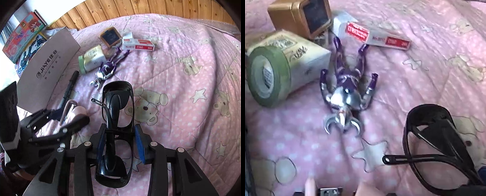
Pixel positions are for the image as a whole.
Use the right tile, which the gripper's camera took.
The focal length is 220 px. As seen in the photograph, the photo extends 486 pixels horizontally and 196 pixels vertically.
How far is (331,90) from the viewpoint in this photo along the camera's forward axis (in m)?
0.181

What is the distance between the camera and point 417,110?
0.496 ft

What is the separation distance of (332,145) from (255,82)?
0.080 meters

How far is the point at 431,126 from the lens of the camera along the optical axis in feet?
0.478

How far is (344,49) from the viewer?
0.235 m

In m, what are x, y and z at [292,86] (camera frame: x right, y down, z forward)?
(-0.057, -0.011, 0.164)

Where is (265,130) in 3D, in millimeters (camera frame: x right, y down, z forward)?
(-71, 21, 140)

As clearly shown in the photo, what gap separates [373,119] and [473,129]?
97 millimetres

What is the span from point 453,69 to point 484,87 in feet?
0.148

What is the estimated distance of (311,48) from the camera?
180 mm

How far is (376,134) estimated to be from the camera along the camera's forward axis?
6.16 inches

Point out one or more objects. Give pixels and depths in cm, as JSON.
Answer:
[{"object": "gold tin", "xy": [301, 13], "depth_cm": 20.1}, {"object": "red-and-white staple box", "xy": [374, 36], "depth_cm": 21.4}, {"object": "purple robot toy", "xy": [346, 86], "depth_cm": 17.0}, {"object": "white carton", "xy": [298, 54], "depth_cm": 17.0}, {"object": "green tape roll", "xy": [270, 76], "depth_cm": 14.7}]

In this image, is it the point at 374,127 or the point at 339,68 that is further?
the point at 339,68

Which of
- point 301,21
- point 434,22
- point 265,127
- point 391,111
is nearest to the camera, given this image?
point 265,127

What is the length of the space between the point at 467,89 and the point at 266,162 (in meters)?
0.215

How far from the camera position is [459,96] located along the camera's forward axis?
21.5 centimetres

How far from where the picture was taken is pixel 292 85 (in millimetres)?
164

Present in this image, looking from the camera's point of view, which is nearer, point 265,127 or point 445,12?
point 265,127
